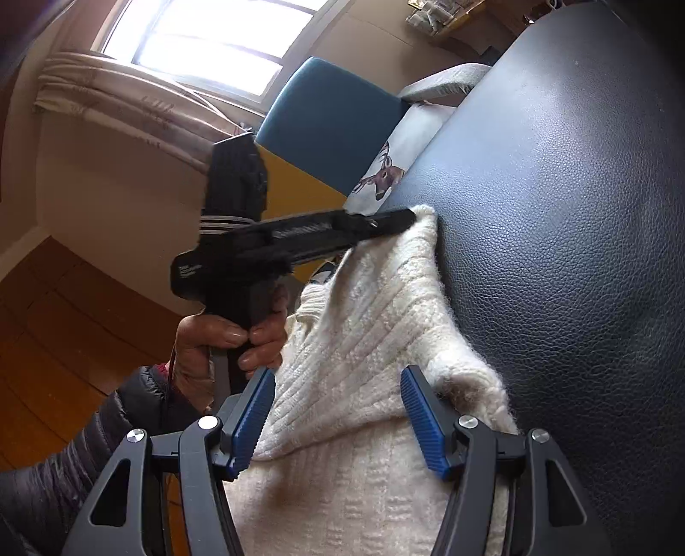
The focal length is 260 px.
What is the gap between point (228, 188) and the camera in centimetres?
15.6

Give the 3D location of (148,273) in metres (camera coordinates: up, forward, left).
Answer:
(0.167, 1.367, 1.194)

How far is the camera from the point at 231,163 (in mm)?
154

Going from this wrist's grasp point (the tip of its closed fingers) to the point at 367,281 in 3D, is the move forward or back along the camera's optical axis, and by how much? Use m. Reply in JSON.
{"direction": "forward", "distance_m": 0.058}

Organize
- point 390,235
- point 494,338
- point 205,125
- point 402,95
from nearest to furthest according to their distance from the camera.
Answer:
point 494,338
point 390,235
point 402,95
point 205,125

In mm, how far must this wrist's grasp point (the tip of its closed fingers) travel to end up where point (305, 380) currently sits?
109

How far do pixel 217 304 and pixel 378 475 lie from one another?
0.496 ft

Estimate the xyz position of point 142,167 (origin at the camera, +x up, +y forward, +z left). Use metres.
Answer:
(0.681, 0.958, 0.994)

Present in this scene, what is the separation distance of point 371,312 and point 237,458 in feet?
0.40

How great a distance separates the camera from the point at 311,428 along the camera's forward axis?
172 mm

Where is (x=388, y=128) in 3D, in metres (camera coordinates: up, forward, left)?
(0.522, 0.677, -0.158)

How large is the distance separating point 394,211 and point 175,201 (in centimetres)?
134.2

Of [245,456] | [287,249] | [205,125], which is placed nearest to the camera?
[245,456]

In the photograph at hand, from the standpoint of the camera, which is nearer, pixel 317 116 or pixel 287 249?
pixel 287 249

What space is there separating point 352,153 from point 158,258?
4.136ft

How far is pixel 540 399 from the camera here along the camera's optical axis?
6.8 centimetres

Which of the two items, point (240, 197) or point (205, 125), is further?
point (205, 125)

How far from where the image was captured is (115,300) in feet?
4.33

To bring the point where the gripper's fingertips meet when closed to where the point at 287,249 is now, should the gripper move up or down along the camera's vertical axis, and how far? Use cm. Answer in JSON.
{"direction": "up", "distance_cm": 6.5}

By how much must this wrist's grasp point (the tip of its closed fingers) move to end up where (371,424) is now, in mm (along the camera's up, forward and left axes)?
(-32, 2, -18)

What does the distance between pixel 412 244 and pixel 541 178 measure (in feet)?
0.31

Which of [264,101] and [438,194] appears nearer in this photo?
[438,194]

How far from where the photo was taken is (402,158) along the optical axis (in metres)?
0.55

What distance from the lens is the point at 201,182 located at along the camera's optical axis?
3.482 ft

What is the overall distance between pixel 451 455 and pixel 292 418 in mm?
174

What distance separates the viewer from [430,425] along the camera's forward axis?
0.255ft

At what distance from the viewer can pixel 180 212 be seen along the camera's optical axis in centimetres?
115.1
